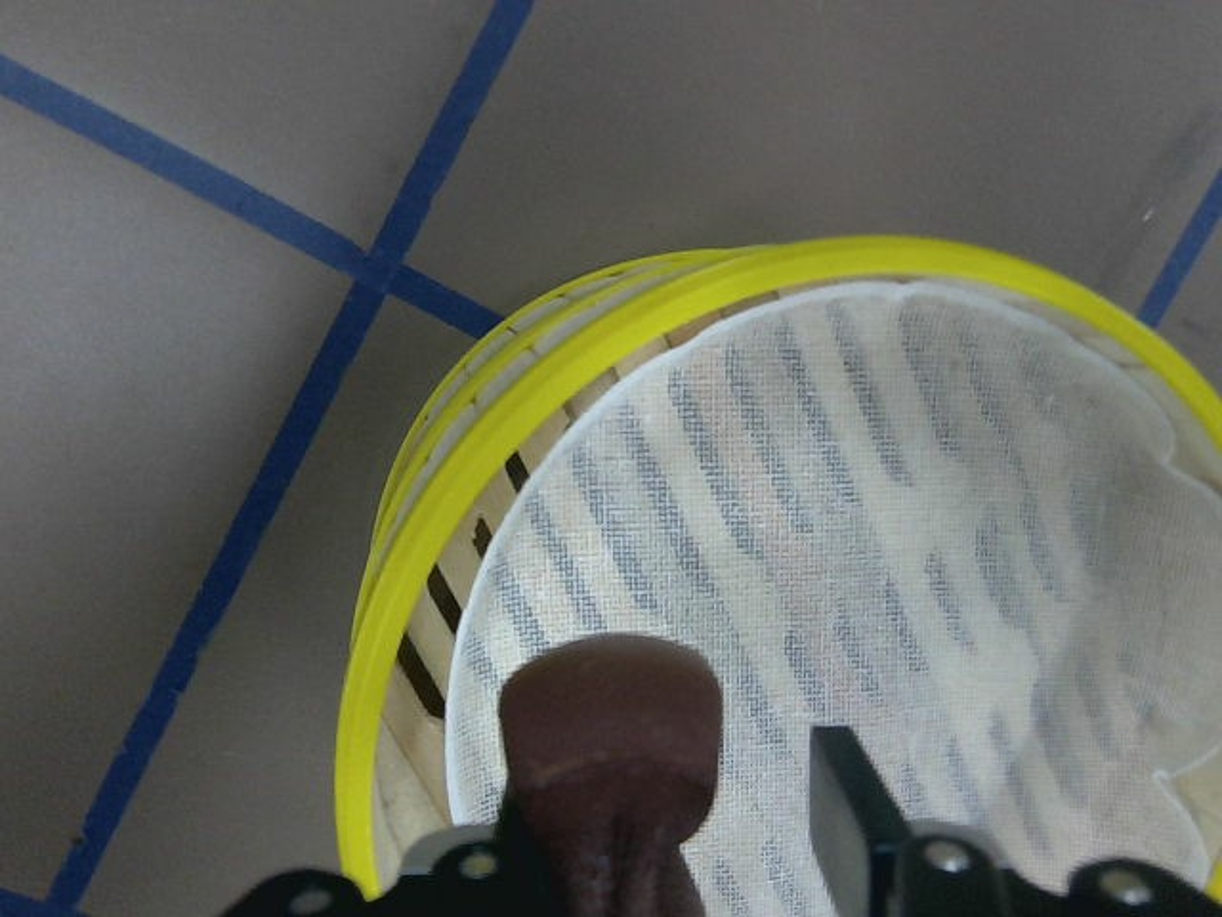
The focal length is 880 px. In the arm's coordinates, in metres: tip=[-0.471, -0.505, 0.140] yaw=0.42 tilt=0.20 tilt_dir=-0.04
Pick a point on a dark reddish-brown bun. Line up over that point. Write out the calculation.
Dark reddish-brown bun: at (611, 717)
Spot straight below the gripper: (578, 552)
Error right in the image: about -0.019 m (measured in the arm's xy plane; from this camera angle, the point appears right of the landing spot)
Error up in the image: about 0.030 m (measured in the arm's xy plane; from this camera angle, the point appears below the landing spot)
Image right, in the arm's axes = (cos(yaw), sin(yaw)) = (cos(0.42), sin(0.42)) = (0.913, 0.408)
Image up, in the arm's axes = (-sin(yaw), cos(yaw)) = (-0.408, 0.913)
Move = error right * image right + error up * image up = -0.019 * (0.913, 0.408) + 0.030 * (-0.408, 0.913) = (-0.030, 0.020) m
New position = tip + move = (-0.471, -0.505) + (-0.030, 0.020) = (-0.501, -0.485) m
Distance to move = sqrt((-0.030)^2 + 0.020^2) = 0.036 m
Already lined up (within 0.02 m)? 0.036 >= 0.02, so no
